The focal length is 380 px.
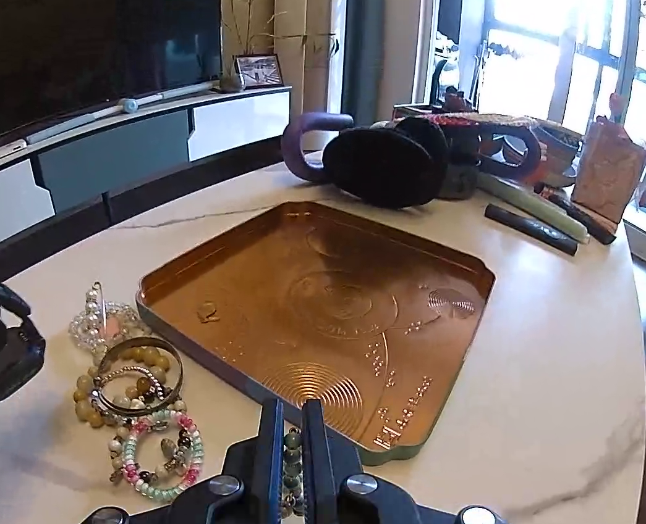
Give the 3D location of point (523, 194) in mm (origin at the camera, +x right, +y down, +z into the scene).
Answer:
(329, -119, 557)

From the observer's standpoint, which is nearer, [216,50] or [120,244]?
[120,244]

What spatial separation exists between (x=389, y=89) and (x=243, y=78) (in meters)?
0.935

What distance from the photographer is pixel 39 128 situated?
934 mm

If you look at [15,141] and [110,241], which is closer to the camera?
[110,241]

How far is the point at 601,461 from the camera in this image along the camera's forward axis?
0.192 m

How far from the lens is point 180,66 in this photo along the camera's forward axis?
4.314 ft

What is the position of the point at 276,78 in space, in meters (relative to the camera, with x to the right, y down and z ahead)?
(-0.202, -0.868, 1.632)

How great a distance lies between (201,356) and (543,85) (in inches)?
143.14

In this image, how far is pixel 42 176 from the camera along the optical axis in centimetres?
90.6

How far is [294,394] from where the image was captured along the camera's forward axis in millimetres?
235

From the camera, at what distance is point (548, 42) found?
250.5 centimetres

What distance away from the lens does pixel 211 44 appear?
1383 mm

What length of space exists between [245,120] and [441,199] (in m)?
1.217

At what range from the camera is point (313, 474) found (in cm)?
8.1

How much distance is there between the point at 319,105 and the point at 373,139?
155.6 centimetres

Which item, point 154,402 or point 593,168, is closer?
point 154,402

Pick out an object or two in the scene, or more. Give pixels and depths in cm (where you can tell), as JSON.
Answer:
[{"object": "white marble desk", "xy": [530, 361], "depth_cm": 27.6}, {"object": "thin green beaded bracelet", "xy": [293, 448]}, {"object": "clear-bead bracelet", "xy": [103, 318]}, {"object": "metal bangle", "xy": [137, 368]}]
